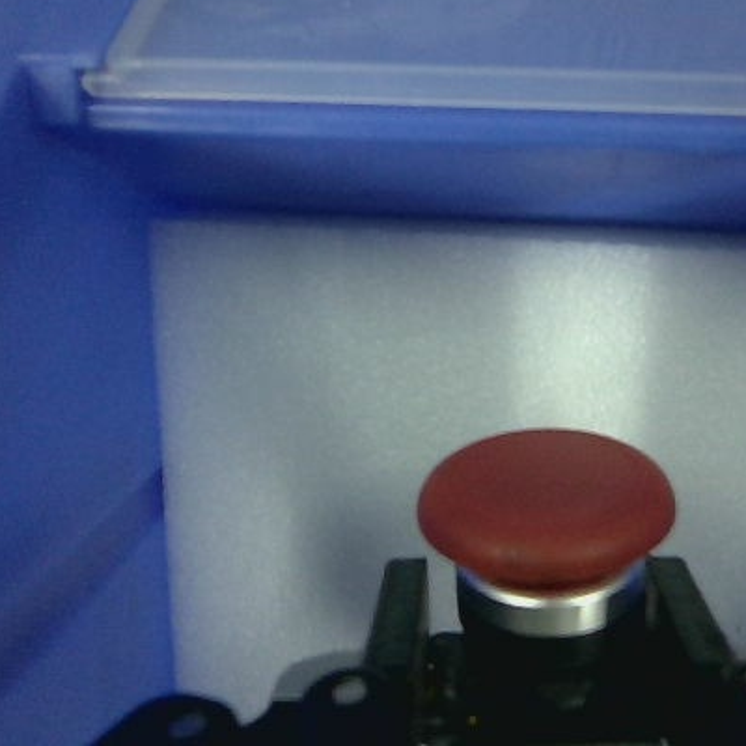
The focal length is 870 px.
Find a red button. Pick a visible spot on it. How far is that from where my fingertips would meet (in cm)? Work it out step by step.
Where the fingertips would meet: pixel (533, 610), depth ≈ 16.0 cm
Red button: pixel (538, 511), depth ≈ 13.4 cm
Forward = object depth - fingertip depth = 13.4 - 16.0 = -2.6 cm
Right of the fingertips ≈ -0.1 cm
Down from the fingertips ≈ -2.5 cm
Straight-line distance = sqrt(forward^2 + right^2 + down^2) = sqrt((-2.6)^2 + (-0.1)^2 + (-2.5)^2) = 3.6 cm
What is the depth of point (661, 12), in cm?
13.8
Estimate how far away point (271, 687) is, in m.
0.199
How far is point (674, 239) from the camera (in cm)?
17.1
